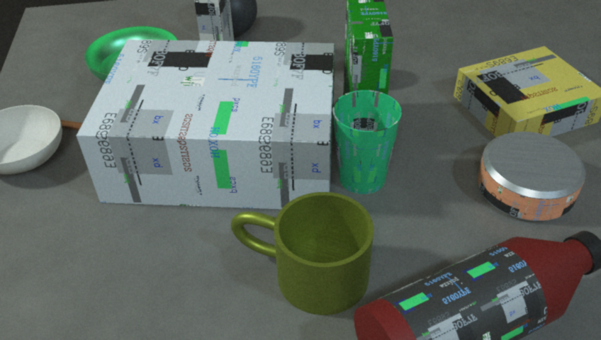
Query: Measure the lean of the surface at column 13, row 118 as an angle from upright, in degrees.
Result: Roughly 23 degrees.
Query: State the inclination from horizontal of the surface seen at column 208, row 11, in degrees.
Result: Roughly 90 degrees.
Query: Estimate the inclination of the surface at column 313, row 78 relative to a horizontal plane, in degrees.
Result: Roughly 0 degrees.
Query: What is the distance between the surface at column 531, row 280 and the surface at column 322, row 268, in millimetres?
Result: Roughly 137 mm.
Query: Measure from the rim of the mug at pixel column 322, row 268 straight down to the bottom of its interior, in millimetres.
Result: Roughly 50 mm.
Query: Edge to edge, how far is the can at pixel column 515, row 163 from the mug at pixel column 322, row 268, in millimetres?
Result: Roughly 128 mm.
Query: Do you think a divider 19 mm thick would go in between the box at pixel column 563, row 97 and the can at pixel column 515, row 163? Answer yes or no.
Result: No.
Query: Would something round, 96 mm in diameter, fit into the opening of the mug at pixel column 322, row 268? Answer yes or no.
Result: No.
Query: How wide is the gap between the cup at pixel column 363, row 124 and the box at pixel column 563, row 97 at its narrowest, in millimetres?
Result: Roughly 121 mm.
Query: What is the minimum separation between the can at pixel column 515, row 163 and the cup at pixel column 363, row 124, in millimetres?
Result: Roughly 79 mm.
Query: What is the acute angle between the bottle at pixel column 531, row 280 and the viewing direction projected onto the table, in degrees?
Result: Roughly 64 degrees.
